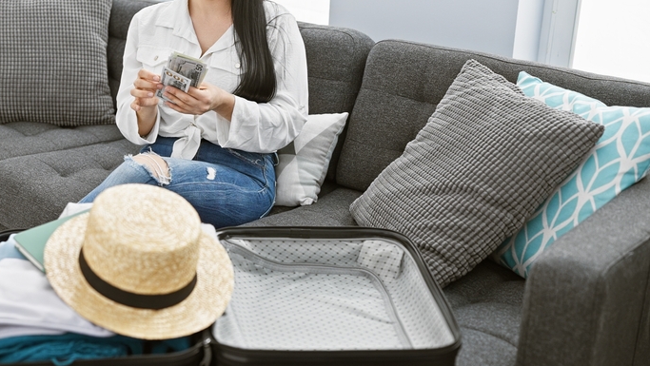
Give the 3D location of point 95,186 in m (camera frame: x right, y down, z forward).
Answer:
(-0.63, 0.01, 2.16)

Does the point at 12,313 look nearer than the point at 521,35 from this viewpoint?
Yes

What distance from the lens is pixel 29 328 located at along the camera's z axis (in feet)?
3.75

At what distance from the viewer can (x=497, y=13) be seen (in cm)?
245

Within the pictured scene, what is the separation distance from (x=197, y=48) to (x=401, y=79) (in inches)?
21.9

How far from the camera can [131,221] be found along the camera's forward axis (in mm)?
1157

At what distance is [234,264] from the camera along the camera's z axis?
153 centimetres

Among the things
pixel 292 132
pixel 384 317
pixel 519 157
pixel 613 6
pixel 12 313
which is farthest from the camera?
pixel 613 6

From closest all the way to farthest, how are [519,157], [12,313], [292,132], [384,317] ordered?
[12,313] < [384,317] < [519,157] < [292,132]

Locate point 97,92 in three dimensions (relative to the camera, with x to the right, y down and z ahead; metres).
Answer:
(-0.78, -0.31, 2.69)

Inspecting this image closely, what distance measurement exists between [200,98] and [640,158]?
3.11 feet

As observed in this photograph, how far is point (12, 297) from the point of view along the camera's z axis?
1.16 meters

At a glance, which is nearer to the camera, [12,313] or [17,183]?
[12,313]

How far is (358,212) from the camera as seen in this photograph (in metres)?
1.94

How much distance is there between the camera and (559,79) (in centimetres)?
198

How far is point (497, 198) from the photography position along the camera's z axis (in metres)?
1.69

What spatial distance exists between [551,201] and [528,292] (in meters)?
0.44

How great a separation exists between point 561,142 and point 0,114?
185 cm

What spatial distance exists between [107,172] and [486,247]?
3.76 feet

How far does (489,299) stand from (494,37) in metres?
1.05

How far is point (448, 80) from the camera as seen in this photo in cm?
209

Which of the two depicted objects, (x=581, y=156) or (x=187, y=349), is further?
(x=581, y=156)

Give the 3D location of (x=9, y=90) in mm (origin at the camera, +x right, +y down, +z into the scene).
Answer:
(-1061, -309, 2607)
